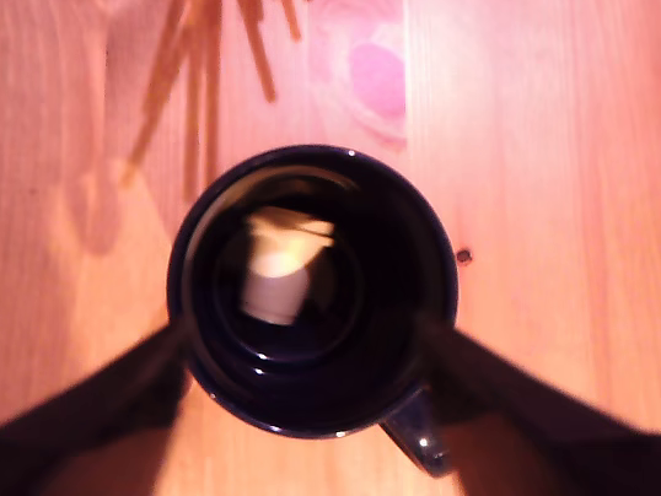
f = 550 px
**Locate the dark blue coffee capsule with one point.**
I can't find the dark blue coffee capsule in this picture.

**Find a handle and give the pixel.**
423,442

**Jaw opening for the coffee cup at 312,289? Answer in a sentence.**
I'd put it at 82 millimetres.

